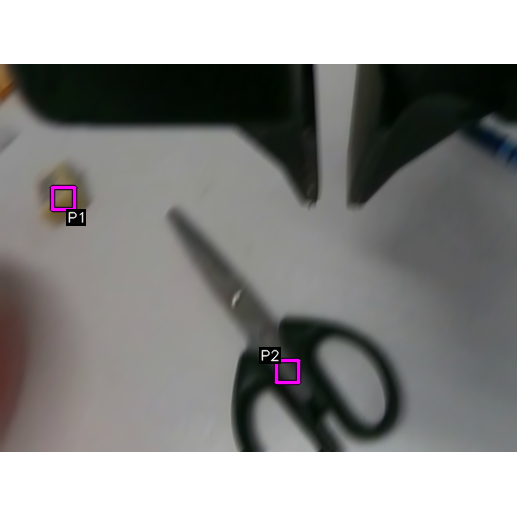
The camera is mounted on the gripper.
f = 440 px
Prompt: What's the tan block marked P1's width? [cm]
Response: 3.1

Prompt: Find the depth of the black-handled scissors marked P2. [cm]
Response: 18.0

